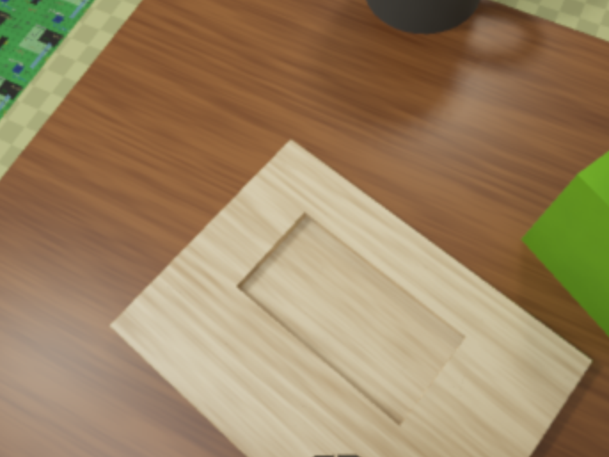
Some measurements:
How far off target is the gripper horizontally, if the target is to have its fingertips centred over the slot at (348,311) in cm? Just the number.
6.2
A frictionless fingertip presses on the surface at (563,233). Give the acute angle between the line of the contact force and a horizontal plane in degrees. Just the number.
0
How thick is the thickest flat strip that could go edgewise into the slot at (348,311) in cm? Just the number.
4.8
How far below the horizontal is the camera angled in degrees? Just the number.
68
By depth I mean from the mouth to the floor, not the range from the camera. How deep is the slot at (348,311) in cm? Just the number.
0.6
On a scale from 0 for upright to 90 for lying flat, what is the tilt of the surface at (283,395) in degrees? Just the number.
90
